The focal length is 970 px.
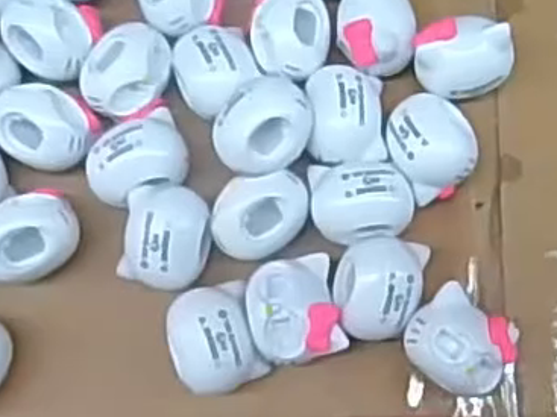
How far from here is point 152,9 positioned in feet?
0.855

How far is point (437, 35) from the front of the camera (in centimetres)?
24.5

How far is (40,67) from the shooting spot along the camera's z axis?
264 millimetres

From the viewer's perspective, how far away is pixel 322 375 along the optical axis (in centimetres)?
25.1

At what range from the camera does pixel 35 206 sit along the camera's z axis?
25.5 cm

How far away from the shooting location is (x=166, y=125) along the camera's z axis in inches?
9.99

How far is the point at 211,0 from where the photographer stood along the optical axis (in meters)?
0.263

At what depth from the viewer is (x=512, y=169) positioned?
0.831ft

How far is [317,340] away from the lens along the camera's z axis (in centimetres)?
23.8
